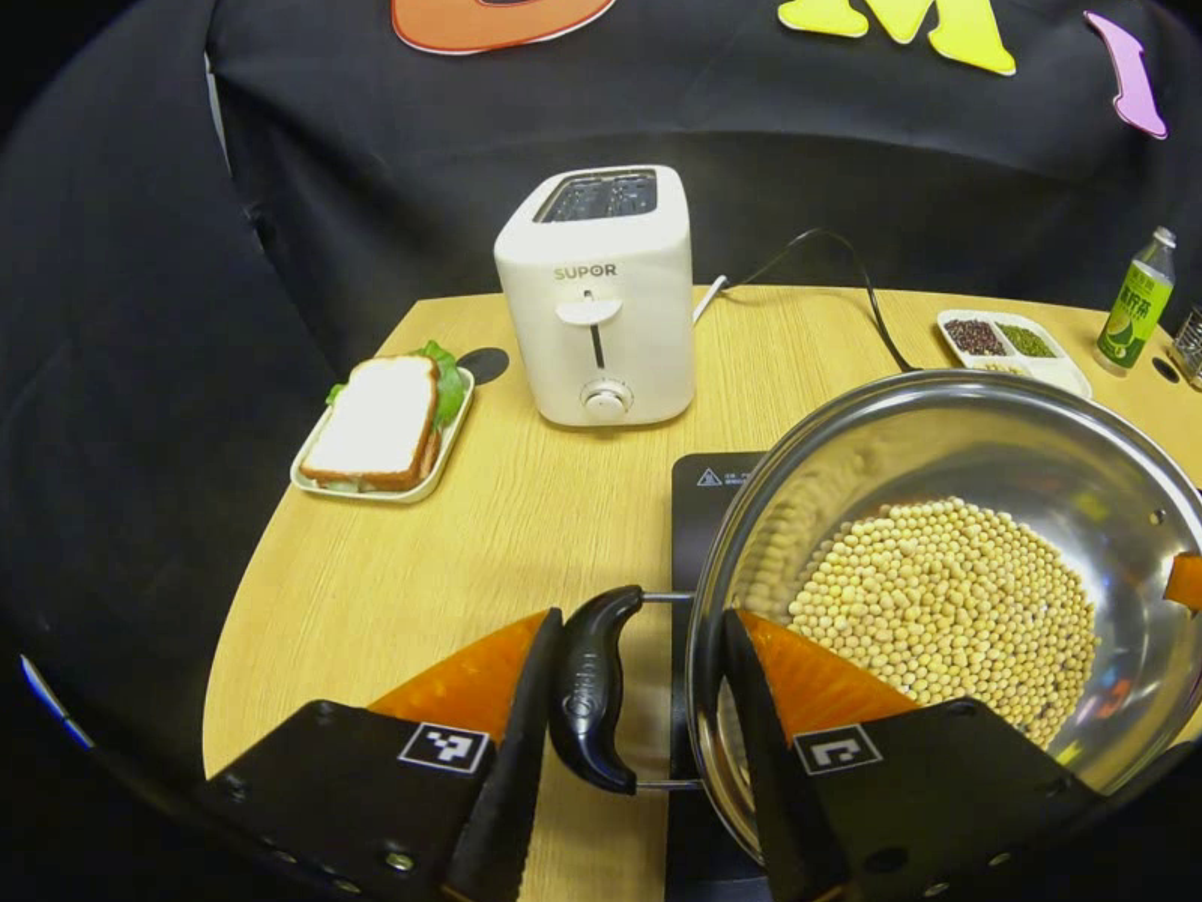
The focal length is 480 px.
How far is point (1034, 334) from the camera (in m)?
0.405
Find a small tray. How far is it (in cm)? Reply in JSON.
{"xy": [310, 486], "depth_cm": 27.9}
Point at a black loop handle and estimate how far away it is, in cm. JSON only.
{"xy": [583, 711], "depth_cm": 10.0}
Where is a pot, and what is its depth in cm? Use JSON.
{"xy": [984, 438], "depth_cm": 19.9}
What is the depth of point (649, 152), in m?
0.454
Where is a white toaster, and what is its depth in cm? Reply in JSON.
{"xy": [591, 245], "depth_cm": 24.4}
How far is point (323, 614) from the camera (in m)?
0.226
